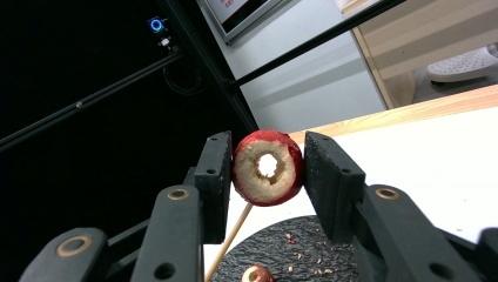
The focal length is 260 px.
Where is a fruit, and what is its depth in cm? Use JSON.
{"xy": [267, 190], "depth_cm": 10.3}
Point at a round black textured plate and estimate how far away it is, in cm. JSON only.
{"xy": [291, 248], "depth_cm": 24.8}
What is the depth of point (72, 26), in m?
1.229
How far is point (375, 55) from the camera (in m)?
1.464
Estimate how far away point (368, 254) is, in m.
0.066
